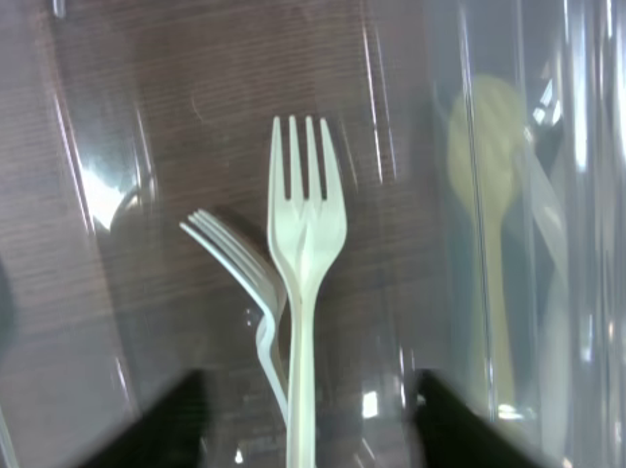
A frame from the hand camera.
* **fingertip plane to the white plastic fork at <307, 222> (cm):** 6.3
